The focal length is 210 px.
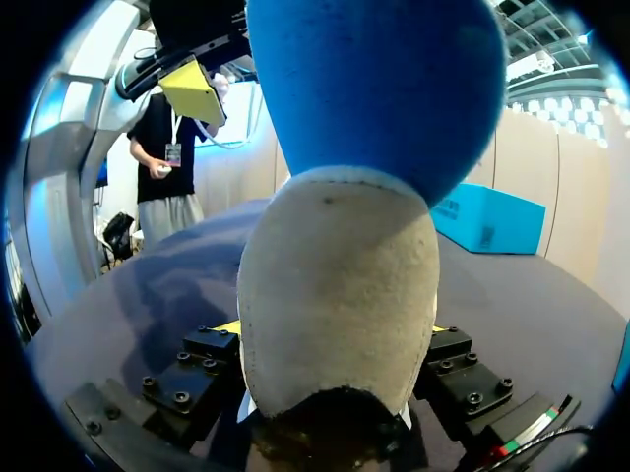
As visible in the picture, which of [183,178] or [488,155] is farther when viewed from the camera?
[488,155]

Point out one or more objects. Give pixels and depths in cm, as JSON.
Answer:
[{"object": "blue insole", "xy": [340, 285], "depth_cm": 5.2}]

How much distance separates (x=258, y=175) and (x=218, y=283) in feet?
6.16

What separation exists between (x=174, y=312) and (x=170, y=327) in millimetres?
24

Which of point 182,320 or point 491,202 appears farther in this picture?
point 491,202

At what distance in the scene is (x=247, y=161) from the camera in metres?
1.81

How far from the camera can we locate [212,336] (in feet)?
0.24

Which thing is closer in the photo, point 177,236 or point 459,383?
point 459,383

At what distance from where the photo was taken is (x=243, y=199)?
6.297 ft

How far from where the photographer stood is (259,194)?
1.92 meters

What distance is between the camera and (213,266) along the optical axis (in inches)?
9.76

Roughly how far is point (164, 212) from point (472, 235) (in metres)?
1.23

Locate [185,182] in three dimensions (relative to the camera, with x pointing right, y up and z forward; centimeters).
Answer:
(-76.4, 31.8, 88.2)

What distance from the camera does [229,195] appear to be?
6.187 ft

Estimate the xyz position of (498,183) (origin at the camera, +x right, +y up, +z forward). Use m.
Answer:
(1.644, 0.568, 1.448)

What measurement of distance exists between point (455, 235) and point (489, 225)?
94 millimetres

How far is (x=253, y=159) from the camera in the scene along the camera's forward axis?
1.81 m

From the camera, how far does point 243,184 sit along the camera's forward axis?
1.88m
